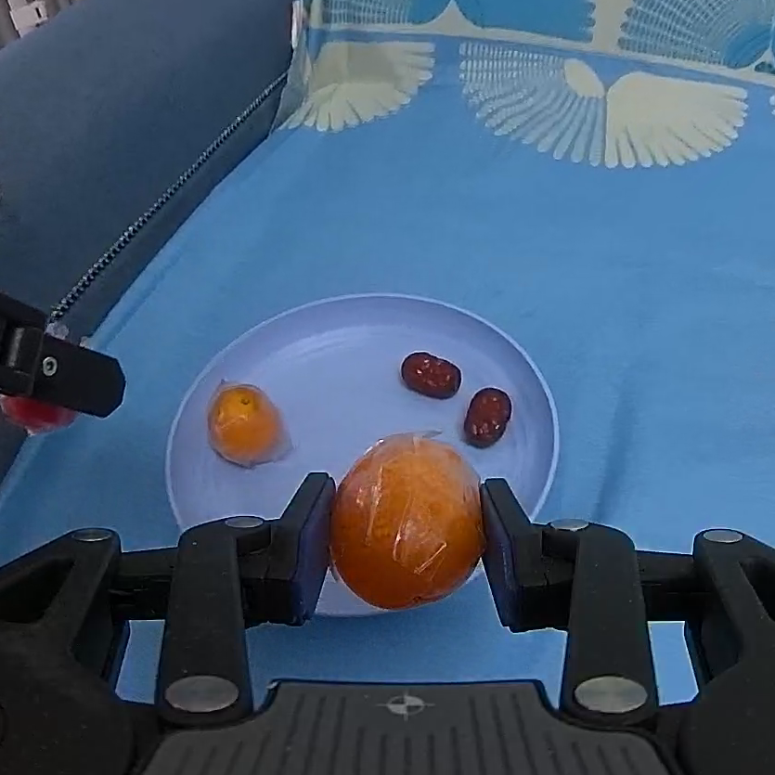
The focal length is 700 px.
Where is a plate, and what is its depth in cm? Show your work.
Pixel: (329, 358)
Edge pixels: (176, 414), (553, 403)
Size in the image = √((553 − 176)² + (414 − 403)²) = 377 px
Actual size ≈ 20.2 cm
Depth = focal length × actual size / size in the image = 700 × 20.2 / 377 = 37.5 cm
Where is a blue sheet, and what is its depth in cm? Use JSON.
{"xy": [700, 313], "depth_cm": 41.5}
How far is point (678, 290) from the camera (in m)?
0.432
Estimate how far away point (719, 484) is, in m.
0.328
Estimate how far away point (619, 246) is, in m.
0.467
